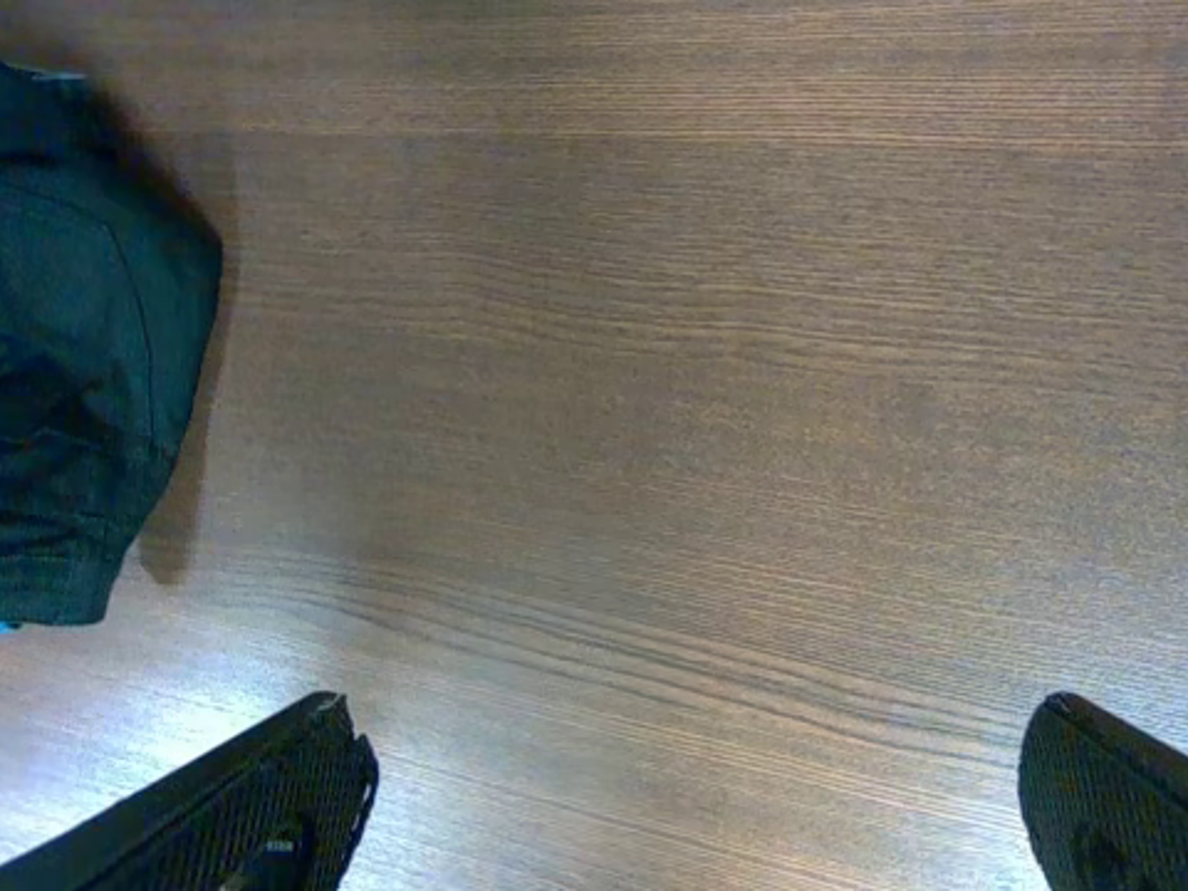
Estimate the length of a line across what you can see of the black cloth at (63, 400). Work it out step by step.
Real span ≈ 31.0 cm
Edge pixels: (63, 80), (63, 622)
Span in pixels = 622 - 80 = 542 px
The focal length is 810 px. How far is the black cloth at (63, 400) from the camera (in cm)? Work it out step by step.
Distance = focal length × real span / span in pixels = 810 × 31.0 / 542 = 46.3 cm
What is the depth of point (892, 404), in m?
0.365
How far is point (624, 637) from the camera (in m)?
0.400
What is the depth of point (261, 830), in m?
0.075
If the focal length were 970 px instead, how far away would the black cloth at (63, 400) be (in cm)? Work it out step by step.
Distance = focal length × real span / span in pixels = 970 × 31.0 / 542 = 55.5 cm
